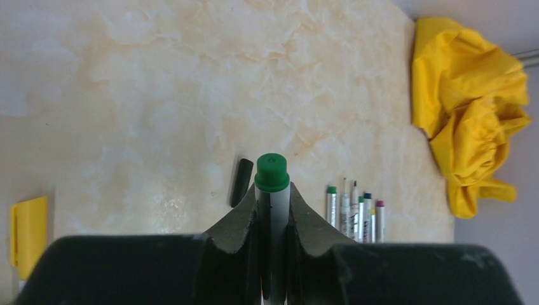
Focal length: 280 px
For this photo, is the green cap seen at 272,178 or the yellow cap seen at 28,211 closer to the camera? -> the green cap
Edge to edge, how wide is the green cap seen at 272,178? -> about 1.1 centimeters
